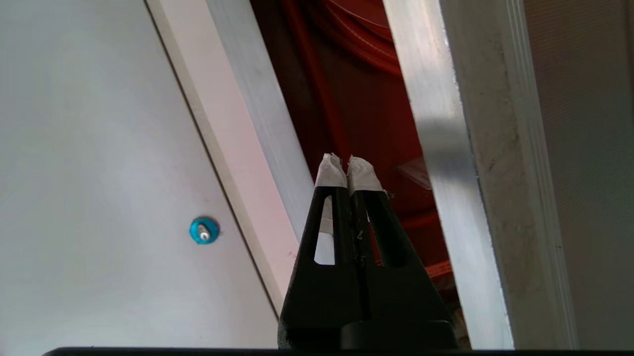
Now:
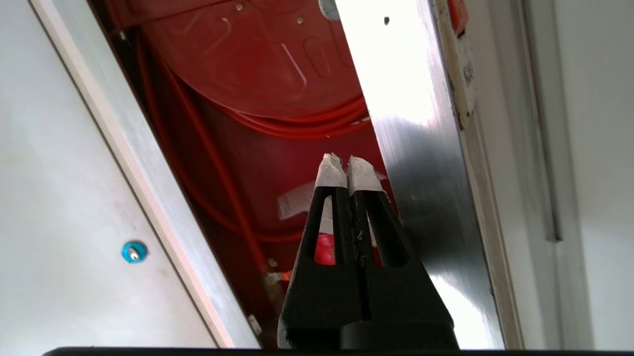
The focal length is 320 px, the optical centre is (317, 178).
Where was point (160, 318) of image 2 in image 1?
[228, 315]
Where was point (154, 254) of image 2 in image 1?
[227, 234]
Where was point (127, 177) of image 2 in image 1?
[202, 133]
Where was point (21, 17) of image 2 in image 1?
out of view
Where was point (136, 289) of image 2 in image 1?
[203, 276]
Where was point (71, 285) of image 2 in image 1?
[128, 265]
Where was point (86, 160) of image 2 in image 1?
[156, 110]
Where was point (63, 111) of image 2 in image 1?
[133, 44]
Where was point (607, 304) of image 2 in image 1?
out of view
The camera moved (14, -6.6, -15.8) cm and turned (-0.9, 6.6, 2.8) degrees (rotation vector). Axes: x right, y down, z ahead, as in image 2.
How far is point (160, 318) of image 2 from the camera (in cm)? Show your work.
In image 1: (228, 315)
Lens distortion: small
Without the rotation = (228, 315) rotated by (0.9, -6.6, -2.8) degrees = (195, 319)
Disparity in x = 195 - 160 = 35 px
Pixels from centre = 195 - 317 = -122 px
Depth = (focal length × move right - pixels from centre × move ahead) / disparity = (320 × 14 - (-122) × (-15.8)) / 35 = (4480 - 1927.6) / 35 = 2552.4 / 35 = 72.9 cm
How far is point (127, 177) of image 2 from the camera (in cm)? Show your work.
In image 1: (202, 133)
Lens distortion: small
Without the rotation = (202, 133) rotated by (0.9, -6.6, -2.8) degrees = (156, 132)
Disparity in y = 132 - 177 = -45 px
Pixels from centre = 132 - 178 = -46 px
Depth = (focal length × move down - pixels from centre × move ahead) / disparity = (320 × (-6.6) - (-46) × (-15.8)) / (-45) = (-2112 - 726.8) / (-45) = -2838.8 / (-45) = 63.1 cm
